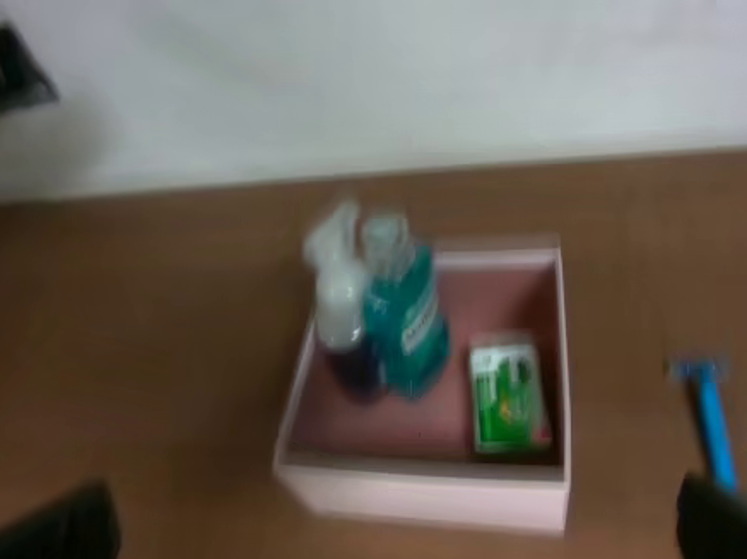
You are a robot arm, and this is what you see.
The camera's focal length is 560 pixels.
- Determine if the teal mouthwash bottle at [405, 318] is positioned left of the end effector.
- no
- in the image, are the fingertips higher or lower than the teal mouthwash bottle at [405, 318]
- lower
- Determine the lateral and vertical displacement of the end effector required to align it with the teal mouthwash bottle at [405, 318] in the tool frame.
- 1.5cm to the right; 10.4cm down
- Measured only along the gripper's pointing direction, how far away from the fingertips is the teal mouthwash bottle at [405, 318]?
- 29.1cm
